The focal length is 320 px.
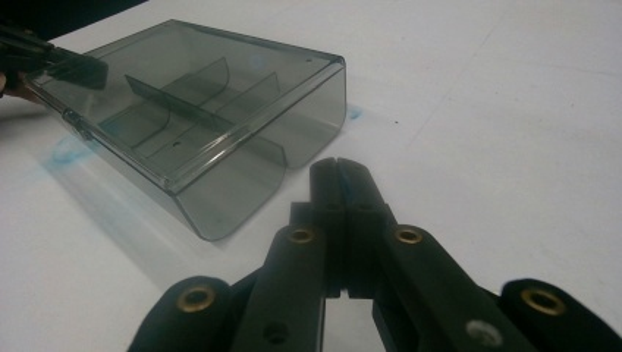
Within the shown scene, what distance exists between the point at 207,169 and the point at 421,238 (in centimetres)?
9.7

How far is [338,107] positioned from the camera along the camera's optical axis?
0.654 feet

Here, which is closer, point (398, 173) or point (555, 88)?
point (398, 173)

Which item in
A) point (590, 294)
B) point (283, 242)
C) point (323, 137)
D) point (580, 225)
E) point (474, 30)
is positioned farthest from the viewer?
point (474, 30)

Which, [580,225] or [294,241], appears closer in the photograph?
[294,241]

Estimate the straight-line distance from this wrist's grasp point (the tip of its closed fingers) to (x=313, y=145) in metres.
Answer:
0.088

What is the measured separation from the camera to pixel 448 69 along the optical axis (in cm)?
25.6

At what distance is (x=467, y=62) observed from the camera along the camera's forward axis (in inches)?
10.26

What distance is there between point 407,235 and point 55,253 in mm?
192

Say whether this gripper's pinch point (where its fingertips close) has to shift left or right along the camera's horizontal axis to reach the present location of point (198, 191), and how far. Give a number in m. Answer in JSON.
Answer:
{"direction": "left", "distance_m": 0.059}

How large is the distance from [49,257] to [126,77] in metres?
0.155

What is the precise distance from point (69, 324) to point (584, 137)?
0.286 m

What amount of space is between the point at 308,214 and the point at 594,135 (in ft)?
0.653

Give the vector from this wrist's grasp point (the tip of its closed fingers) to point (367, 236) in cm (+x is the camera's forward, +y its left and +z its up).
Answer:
(-3.5, -0.5, -0.8)

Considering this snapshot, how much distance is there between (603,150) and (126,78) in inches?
13.10

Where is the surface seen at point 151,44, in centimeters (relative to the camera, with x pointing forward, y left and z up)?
(26.8, 13.4, 11.1)

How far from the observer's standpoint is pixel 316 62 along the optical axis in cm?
19.4

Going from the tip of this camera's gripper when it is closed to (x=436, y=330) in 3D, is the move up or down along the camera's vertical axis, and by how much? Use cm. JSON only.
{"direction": "down", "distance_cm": 1.7}

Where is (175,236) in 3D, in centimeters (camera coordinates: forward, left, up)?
(16.9, 7.2, -3.3)

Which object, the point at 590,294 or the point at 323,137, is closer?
the point at 590,294

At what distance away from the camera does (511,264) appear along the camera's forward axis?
13.7cm

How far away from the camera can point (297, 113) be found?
16.9 cm

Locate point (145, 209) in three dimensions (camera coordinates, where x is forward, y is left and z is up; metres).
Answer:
(0.186, 0.096, -0.020)

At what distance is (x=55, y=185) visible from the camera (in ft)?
0.701

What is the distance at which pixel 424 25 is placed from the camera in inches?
12.62

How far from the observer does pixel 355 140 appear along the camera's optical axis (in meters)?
0.207

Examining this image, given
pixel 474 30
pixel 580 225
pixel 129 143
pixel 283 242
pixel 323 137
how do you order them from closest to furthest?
pixel 283 242 → pixel 580 225 → pixel 323 137 → pixel 129 143 → pixel 474 30
